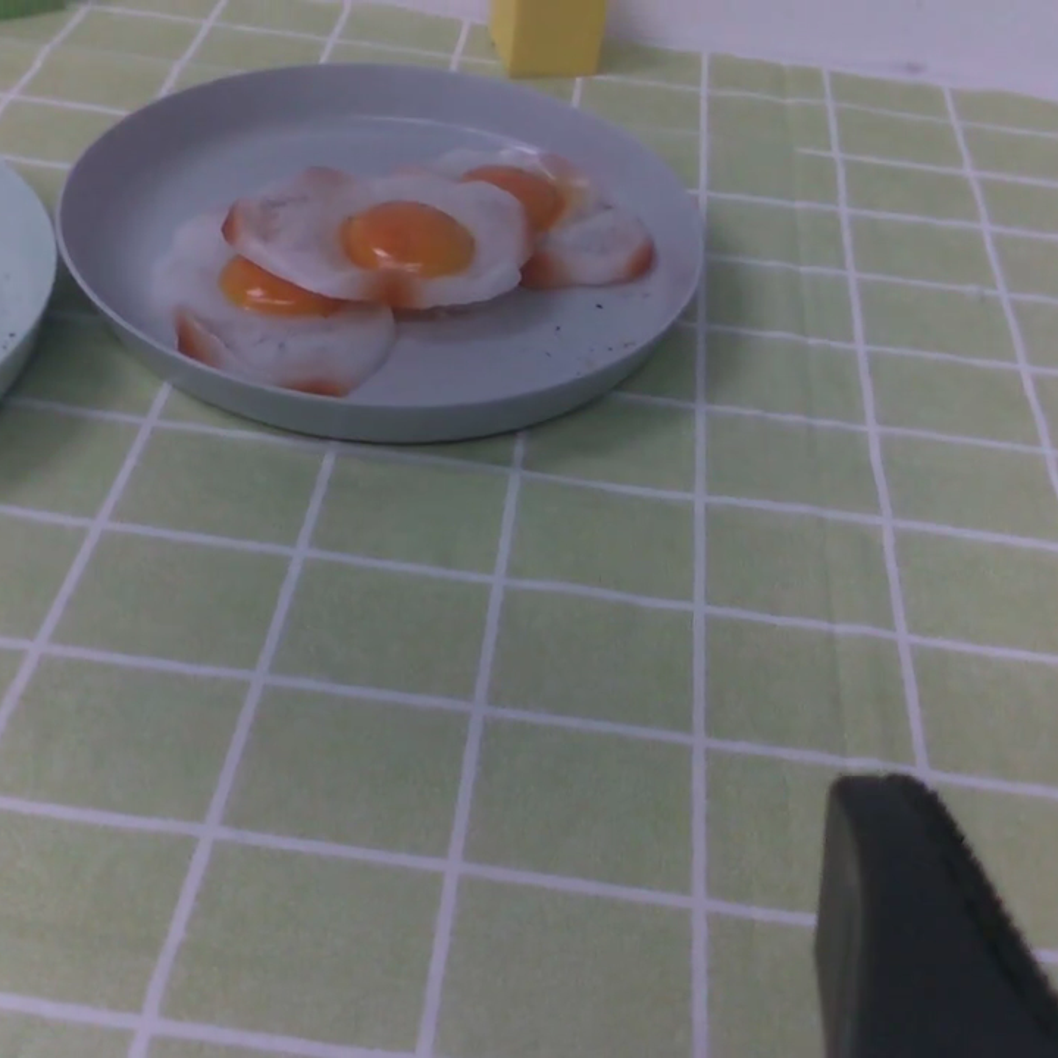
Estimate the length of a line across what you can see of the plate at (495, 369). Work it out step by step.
Real size ≈ 18.4 cm
Opposite edges: (59, 237), (699, 269)
Apparent size = √((699 - 59)² + (269 - 237)²) = 641 px
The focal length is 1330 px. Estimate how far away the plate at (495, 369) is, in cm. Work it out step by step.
Depth = focal length · real size / apparent size = 1330 · 18.4 / 641 = 38.2 cm
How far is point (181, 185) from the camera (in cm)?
41.5
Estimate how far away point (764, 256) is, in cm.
42.9
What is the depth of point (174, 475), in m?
0.330
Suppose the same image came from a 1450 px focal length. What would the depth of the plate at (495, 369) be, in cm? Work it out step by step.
Depth = focal length · real size / apparent size = 1450 · 18.4 / 641 = 41.6 cm
